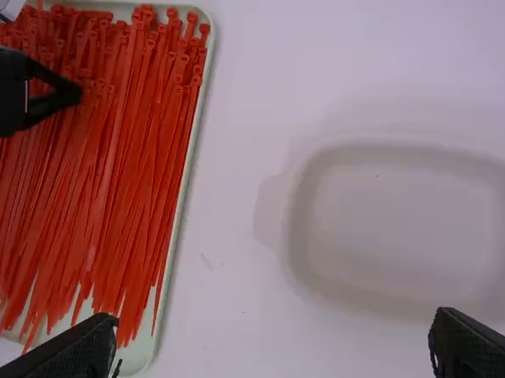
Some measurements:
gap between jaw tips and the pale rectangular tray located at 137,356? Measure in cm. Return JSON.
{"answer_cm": 29.4}
